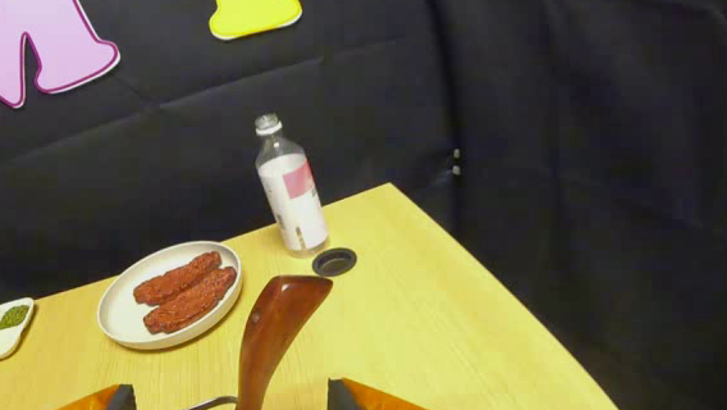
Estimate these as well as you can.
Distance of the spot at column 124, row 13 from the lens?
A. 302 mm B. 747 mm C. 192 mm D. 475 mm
D
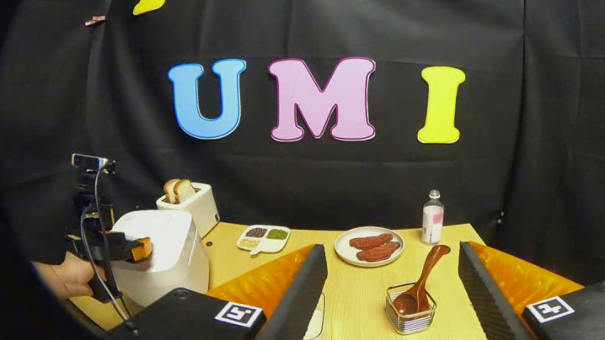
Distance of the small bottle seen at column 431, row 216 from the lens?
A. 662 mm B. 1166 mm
A
